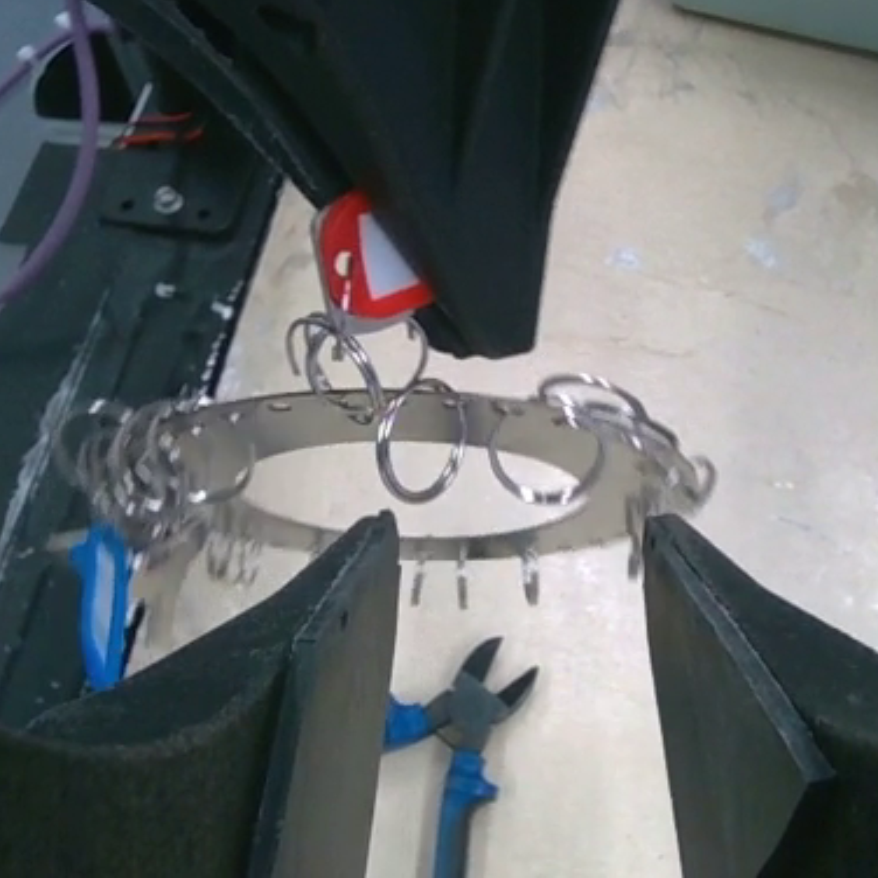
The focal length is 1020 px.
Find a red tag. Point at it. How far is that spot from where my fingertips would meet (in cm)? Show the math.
Where the fingertips would meet: at (521, 511), depth ≈ 14.8 cm
Red tag: at (374, 293), depth ≈ 16.8 cm
Forward = object depth - fingertip depth = 16.8 - 14.8 = 2.0 cm
Right of the fingertips ≈ -2.5 cm
Down from the fingertips ≈ -3.2 cm
Total distance = √(forward² + right² + down²) = √(2.0² + (-2.5)² + (-3.2)²) = 4.5 cm
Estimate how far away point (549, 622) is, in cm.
41.6
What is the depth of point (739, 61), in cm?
58.1
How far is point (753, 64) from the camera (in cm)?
58.0
